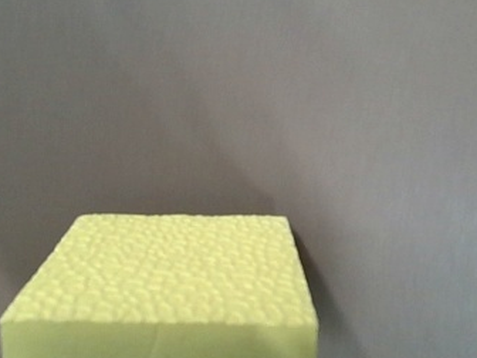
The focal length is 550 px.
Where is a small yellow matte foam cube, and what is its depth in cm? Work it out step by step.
Position in the image: (159, 337)
Opposite edges: (3, 353), (315, 353)
Span in pixels = 315 - 3 = 312 px
Actual span: about 5.9 cm
Distance from the camera = focal length * actual span / span in pixels = 550 * 5.9 / 312 = 10.4 cm
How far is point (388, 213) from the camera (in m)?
0.163
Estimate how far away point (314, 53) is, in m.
0.162
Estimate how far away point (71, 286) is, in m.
0.113
